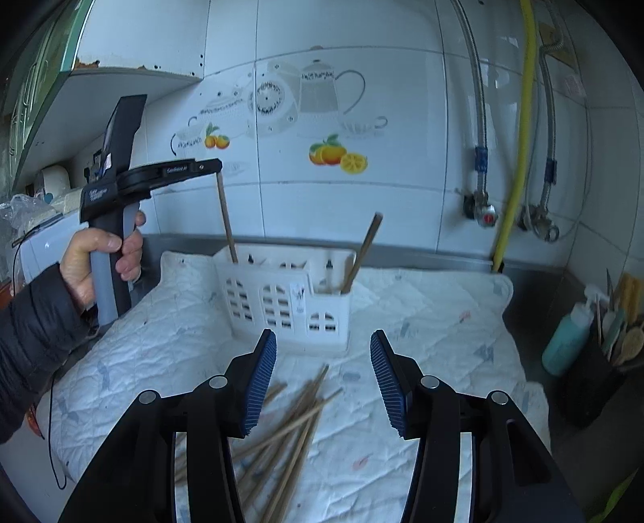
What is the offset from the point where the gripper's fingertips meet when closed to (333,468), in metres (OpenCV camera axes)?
(0.012, 0.167, 0.071)

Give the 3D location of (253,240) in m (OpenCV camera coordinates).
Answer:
(-0.135, -0.066, 0.484)

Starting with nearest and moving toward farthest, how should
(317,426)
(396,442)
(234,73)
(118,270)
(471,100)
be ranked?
(118,270) < (396,442) < (317,426) < (471,100) < (234,73)

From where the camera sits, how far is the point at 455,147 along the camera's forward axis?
12.63 inches

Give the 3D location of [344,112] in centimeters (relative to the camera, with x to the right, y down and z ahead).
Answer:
(3.8, -26.3, 34.2)

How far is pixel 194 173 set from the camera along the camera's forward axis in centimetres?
21.4

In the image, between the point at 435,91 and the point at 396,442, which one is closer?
the point at 396,442

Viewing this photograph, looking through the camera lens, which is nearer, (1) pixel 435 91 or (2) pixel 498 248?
(1) pixel 435 91

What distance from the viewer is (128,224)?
0.184 m

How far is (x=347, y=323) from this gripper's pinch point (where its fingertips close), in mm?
208

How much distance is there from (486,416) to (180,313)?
0.513 m

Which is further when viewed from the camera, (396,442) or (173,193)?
(173,193)

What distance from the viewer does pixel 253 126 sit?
385 millimetres

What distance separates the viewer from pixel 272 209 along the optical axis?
45.7cm

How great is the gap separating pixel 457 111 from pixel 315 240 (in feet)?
1.152

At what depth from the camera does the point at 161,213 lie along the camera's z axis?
1.746ft

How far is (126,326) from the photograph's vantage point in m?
0.392

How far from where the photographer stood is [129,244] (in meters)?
0.186

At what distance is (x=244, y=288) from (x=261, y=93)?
13.62 inches

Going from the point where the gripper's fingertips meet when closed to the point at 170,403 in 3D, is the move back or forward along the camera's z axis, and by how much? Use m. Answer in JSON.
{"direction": "back", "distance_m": 0.064}

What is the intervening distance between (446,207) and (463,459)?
376 mm

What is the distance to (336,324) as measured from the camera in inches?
12.95

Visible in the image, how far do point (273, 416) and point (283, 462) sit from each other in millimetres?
64

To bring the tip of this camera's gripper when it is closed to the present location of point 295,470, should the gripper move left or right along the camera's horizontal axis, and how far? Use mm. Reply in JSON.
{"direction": "left", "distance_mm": 27}

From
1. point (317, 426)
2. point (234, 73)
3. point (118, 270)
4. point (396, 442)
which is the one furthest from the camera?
point (234, 73)

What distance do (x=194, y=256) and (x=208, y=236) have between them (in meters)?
0.057

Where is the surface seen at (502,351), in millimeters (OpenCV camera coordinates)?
(304, 130, 318)
